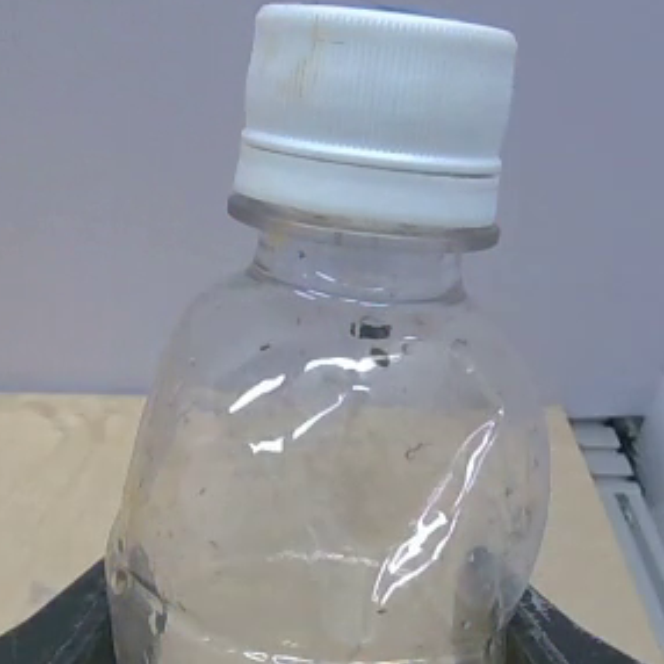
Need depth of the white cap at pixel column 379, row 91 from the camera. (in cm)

9.5 cm

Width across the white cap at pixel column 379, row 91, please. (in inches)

1.2 in

